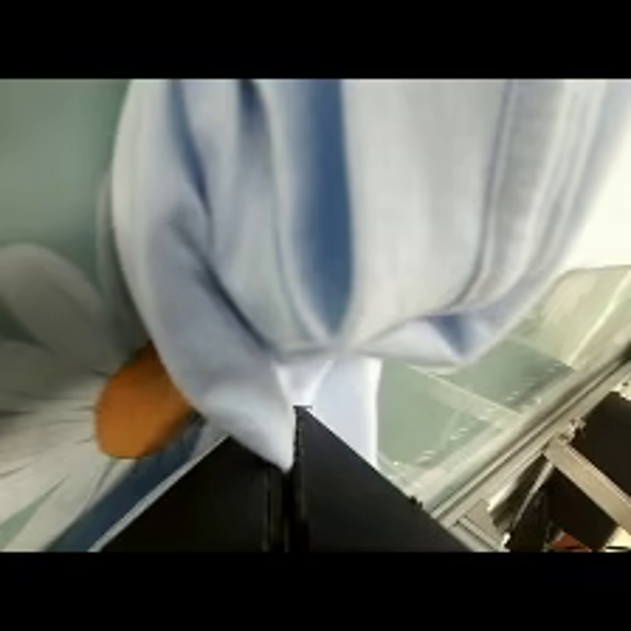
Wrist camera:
Check whether the distance from the camera to the spot at pixel (212,102) is below 8 cm.
no
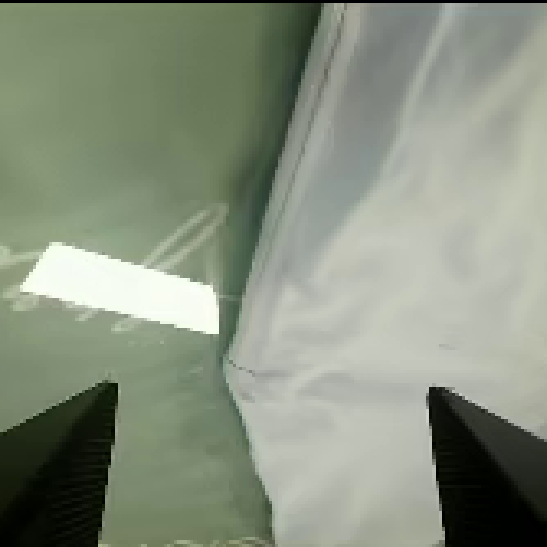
Check whether the distance from the camera to the spot at pixel (155,299) is below 32 cm.
yes
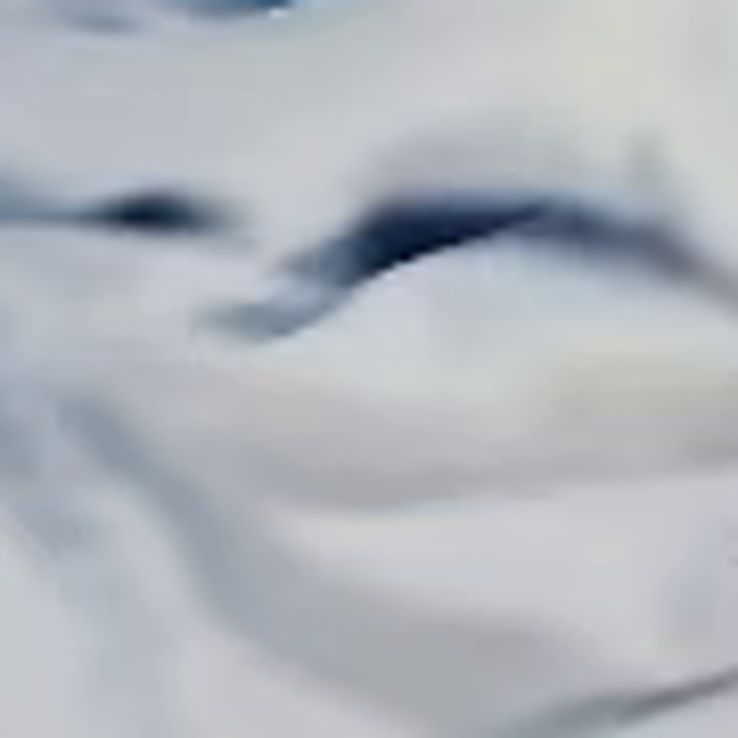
Check whether the distance from the camera to the spot at pixel (258,250) is below 20 cm.
no
